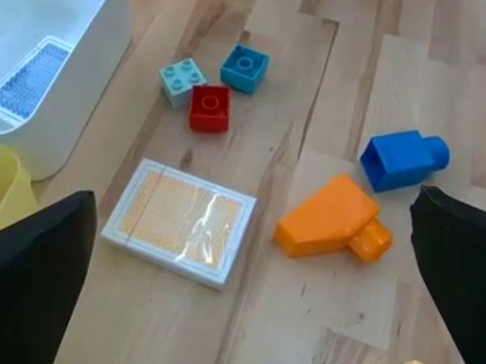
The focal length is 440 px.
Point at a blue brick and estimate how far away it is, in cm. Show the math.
Position in the image: (404, 155)
Edge pixels: (362, 167), (448, 150)
Size in pixels = √((448 − 362)² + (167 − 150)²) = 88 px
Actual size ≈ 6.3 cm
Distance from the camera = focal length × actual size / size in pixels = 440 × 6.3 / 88 = 31.5 cm
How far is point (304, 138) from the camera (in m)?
0.362
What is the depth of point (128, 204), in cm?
31.0
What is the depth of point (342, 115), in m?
0.375
